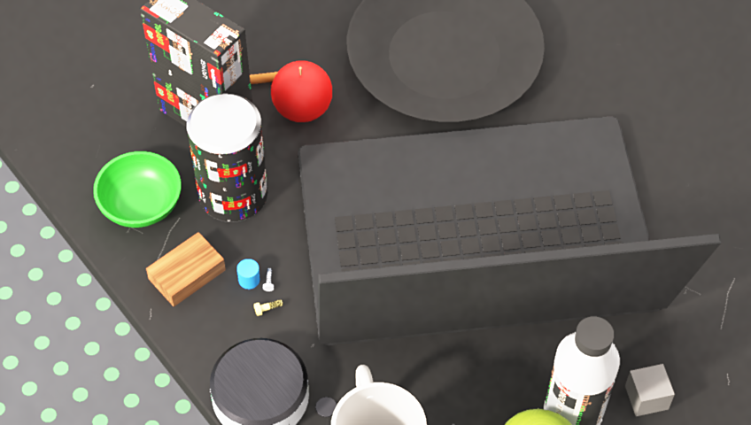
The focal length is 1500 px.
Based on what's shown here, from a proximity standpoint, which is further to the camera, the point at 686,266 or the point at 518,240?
the point at 518,240

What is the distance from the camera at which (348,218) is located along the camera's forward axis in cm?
140.9

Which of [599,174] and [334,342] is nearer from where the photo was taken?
[334,342]

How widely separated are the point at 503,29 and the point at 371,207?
258 millimetres

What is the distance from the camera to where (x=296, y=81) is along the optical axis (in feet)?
4.736

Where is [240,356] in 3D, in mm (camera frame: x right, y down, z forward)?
(-118, 125, 1306)

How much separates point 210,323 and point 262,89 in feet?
0.881

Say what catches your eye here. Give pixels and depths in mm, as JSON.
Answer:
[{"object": "cylinder", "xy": [248, 274], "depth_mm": 1367}, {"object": "mug", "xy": [377, 404], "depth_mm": 1236}]

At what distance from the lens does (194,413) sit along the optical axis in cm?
228.5

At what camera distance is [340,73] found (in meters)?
1.518

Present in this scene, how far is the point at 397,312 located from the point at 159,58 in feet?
1.139

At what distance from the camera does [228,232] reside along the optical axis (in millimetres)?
1415

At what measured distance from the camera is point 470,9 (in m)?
1.556

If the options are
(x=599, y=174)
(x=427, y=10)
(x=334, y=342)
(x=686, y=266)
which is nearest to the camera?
(x=686, y=266)

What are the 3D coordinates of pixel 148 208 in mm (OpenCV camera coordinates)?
(-216, -4, 1424)

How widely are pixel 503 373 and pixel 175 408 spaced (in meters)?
1.051

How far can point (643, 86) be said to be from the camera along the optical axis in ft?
4.960

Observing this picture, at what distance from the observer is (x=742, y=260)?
1.403 meters
